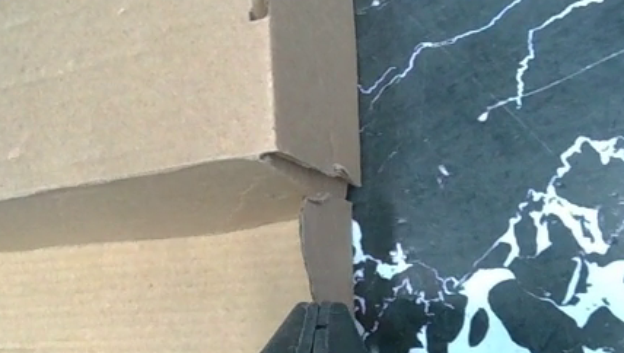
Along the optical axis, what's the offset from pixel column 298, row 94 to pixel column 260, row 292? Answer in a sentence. The depth offset of pixel column 260, row 292 relative to pixel column 298, row 94 is 1.3 inches.
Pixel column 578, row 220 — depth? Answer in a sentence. Along the camera's viewing axis, pixel column 578, row 220 is 6.1 inches out.
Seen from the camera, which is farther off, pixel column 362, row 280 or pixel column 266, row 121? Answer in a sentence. Of pixel column 362, row 280 and pixel column 266, row 121, the one sitting further away is pixel column 362, row 280.
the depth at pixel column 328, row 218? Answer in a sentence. Along the camera's viewing axis, pixel column 328, row 218 is 6.8 inches out.
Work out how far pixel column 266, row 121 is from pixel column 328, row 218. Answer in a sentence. The 3D distance between pixel column 266, row 121 and pixel column 328, row 218 comes to 1.7 inches.
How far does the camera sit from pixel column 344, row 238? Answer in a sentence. From the lens, pixel column 344, row 238 is about 6.9 inches away.
